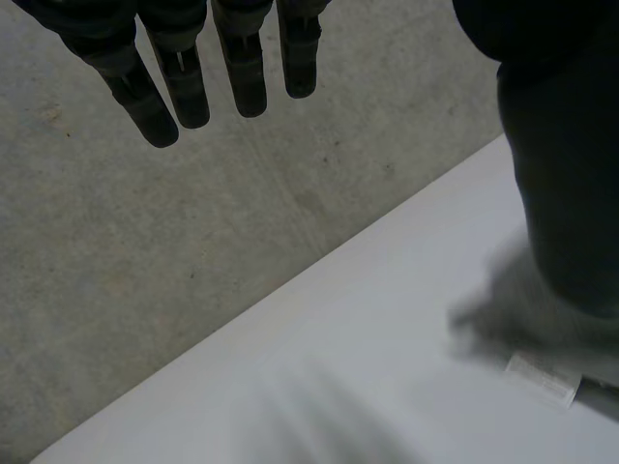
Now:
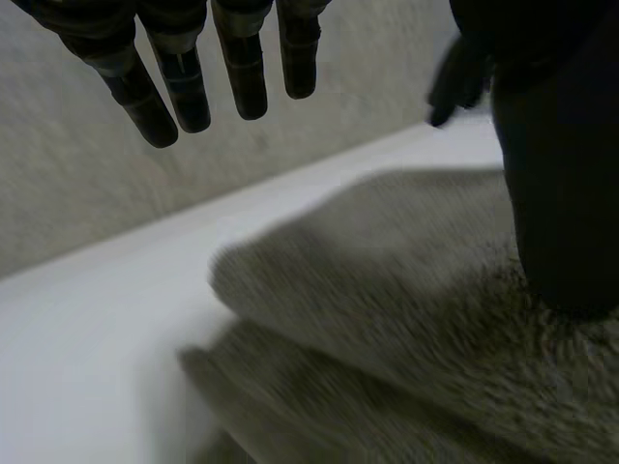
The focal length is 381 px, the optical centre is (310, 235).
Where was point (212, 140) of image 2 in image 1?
[348, 178]
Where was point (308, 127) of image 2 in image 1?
[426, 145]
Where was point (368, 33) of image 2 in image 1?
[463, 43]
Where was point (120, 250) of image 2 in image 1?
[306, 294]
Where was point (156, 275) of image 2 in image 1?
[367, 311]
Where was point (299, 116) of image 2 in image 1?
[417, 137]
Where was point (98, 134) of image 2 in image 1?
[259, 196]
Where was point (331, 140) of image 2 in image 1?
[449, 152]
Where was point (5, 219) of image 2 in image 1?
[204, 284]
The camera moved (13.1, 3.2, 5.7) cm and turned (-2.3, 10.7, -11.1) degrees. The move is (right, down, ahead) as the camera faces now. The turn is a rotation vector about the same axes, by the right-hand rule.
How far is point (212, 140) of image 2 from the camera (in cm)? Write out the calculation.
In image 1: (348, 178)
Lens distortion: small
Corrected for the turn = (348, 178) rotated by (2.3, -10.7, 11.1) degrees = (289, 164)
Parallax in x = 289 - 212 = 77 px
Pixels from centre = 289 - 310 = -21 px
Depth = (focal length × move right - pixels from centre × move ahead) / parallax = (381 × 13.1 - (-21) × 5.7) / 77 = (4991.1 - (-119.7)) / 77 = 5110.8 / 77 = 66.4 cm
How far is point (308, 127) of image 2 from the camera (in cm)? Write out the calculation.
In image 1: (426, 145)
Lens distortion: small
Corrected for the turn = (426, 145) rotated by (2.3, -10.7, 11.1) degrees = (369, 149)
Parallax in x = 369 - 308 = 61 px
Pixels from centre = 369 - 310 = 59 px
Depth = (focal length × move right - pixels from centre × move ahead) / parallax = (381 × 13.1 - 59 × 5.7) / 61 = (4991.1 - 336.3) / 61 = 4654.8 / 61 = 76.3 cm
